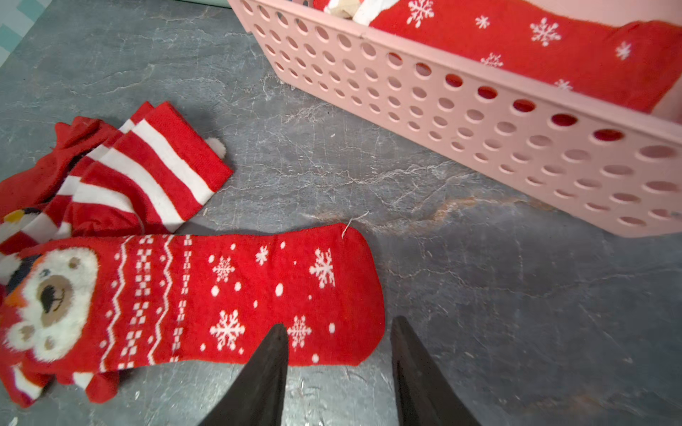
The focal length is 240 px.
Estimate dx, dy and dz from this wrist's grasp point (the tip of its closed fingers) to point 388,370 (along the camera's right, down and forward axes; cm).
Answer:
(3.1, 4.2, 4.9)

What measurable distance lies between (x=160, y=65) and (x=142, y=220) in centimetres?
17.5

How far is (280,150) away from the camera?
0.203 m

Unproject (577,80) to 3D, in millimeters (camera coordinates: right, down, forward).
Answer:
(159, -77, 156)

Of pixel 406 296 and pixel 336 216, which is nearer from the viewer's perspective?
pixel 406 296

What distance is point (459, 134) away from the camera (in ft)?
0.462

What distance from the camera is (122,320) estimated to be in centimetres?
15.8

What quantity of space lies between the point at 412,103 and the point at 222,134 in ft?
0.557

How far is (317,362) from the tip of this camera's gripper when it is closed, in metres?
0.067

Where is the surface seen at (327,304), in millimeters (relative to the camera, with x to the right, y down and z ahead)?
(-5, 59, 156)

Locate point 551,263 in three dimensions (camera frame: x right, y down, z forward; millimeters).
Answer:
(131, 33, 144)

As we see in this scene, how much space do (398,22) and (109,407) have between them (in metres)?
0.340

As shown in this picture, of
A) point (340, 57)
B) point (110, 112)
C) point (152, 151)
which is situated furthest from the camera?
point (110, 112)

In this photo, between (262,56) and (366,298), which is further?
(262,56)

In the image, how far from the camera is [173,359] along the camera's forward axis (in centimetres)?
15.9

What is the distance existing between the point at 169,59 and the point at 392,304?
0.324m

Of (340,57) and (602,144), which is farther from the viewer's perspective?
(340,57)

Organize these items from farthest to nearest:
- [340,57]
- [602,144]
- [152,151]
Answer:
[152,151]
[340,57]
[602,144]

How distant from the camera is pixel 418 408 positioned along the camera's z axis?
0.073 metres

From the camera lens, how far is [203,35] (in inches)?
10.41

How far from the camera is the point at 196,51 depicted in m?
0.259

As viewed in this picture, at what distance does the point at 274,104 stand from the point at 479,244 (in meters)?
0.196

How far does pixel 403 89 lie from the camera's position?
0.135 metres

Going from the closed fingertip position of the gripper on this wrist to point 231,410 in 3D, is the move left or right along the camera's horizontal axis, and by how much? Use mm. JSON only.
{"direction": "left", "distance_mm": 28}

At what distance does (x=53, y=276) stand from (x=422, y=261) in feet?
0.795

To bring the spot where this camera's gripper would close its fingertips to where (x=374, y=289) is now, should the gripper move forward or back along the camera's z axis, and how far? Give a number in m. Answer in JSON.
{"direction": "forward", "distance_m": 0.059}

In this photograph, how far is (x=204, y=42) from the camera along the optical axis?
0.260 meters
